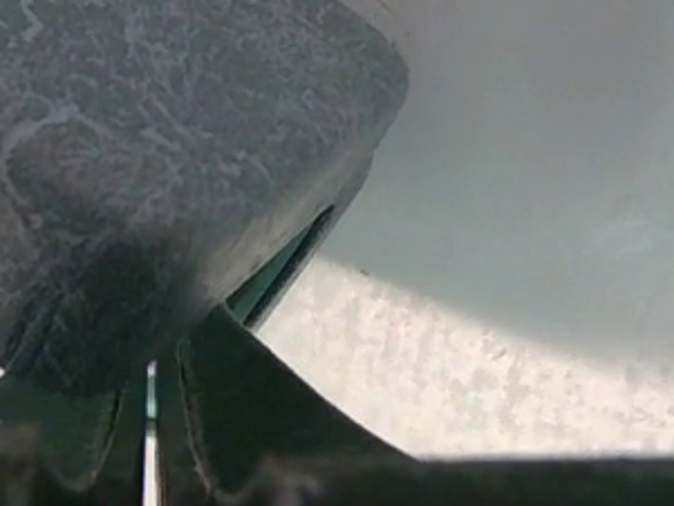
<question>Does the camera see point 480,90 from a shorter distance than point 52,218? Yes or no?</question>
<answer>no</answer>
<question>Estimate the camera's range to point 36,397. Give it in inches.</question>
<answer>3.3 inches</answer>
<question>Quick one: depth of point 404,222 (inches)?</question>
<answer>5.7 inches</answer>
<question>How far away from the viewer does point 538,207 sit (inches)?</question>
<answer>5.4 inches</answer>
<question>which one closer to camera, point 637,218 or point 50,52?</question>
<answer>point 50,52</answer>
